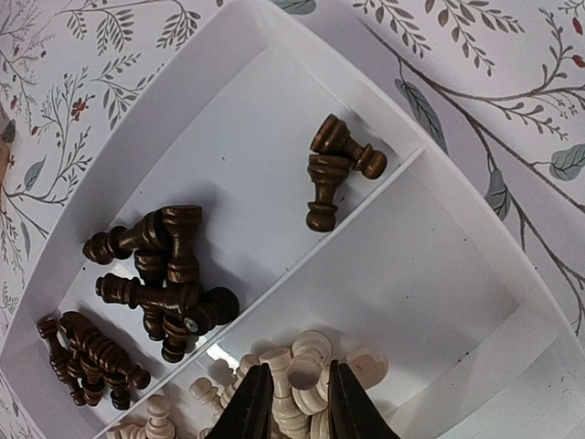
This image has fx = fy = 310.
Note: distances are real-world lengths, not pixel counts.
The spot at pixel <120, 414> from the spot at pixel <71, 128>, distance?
178 mm.

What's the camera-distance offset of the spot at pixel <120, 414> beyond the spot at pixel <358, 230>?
31 mm.

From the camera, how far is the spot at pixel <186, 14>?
131 mm.

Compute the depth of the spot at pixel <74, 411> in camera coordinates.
155 mm.

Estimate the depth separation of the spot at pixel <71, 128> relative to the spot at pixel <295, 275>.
26 mm.

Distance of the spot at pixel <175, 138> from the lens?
129 mm.

